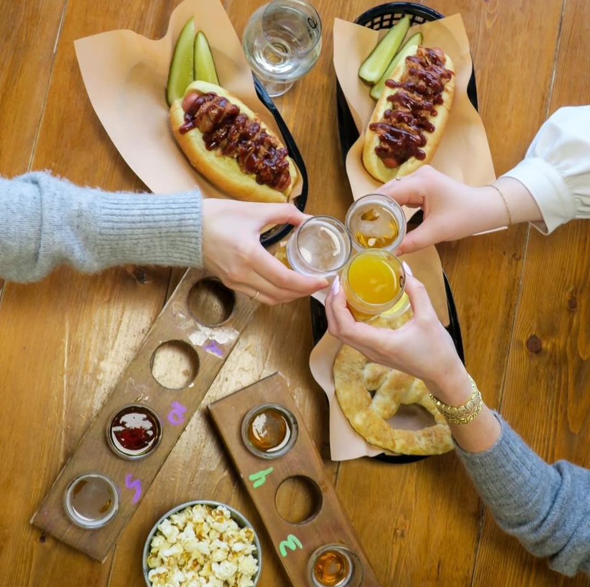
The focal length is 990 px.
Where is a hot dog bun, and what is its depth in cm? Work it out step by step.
Location: (410, 115)
Opposite edges: (380, 180), (439, 49)
Size in the image = √((439 − 380)² + (180 − 49)²) = 144 px
True size ≈ 17.5 cm
Depth = focal length × true size / size in the image = 990 × 17.5 / 144 = 120.3 cm
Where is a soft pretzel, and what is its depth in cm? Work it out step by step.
Location: (385, 404)
Opposite edges: (334, 362), (446, 452)
Size in the image = √((446 − 334)² + (452 − 362)²) = 144 px
True size ≈ 17.0 cm
Depth = focal length × true size / size in the image = 990 × 17.0 / 144 = 116.9 cm
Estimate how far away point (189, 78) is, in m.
1.189
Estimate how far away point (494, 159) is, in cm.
126.5
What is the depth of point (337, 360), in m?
1.176
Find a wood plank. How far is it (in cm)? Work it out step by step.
Location: (158, 391)
Opposite edges: (66, 543), (223, 287)
Size in the image = √((223 − 66)² + (543 − 287)²) = 300 px
True size ≈ 34.3 cm
Depth = focal length × true size / size in the image = 990 × 34.3 / 300 = 113.2 cm
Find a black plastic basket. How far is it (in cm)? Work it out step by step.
Location: (295, 156)
Opposite edges: (255, 75), (288, 232)
Size in the image = √((288 − 255)² + (232 − 75)²) = 160 px
True size ≈ 19.3 cm
Depth = focal length × true size / size in the image = 990 × 19.3 / 160 = 119.4 cm
